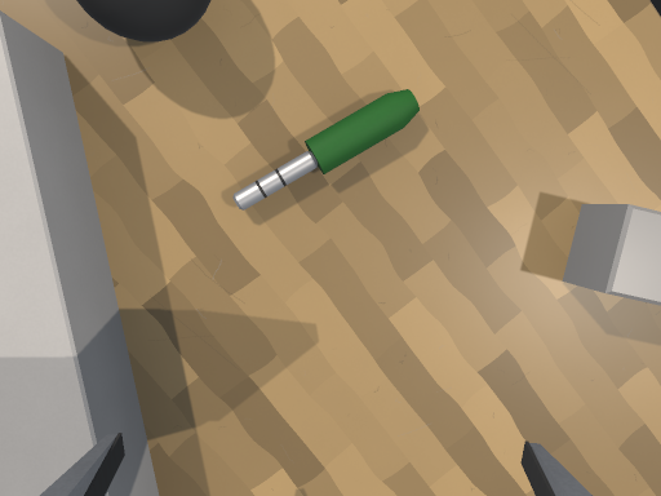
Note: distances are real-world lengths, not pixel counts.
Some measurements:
From pixel column 470, row 491 to pixel column 611, row 198 it is 12 cm.
The cube located at column 617, row 252 sits 16 cm from the camera.
Along the camera's viewing axis, pixel column 125, row 63 is 17 cm out.
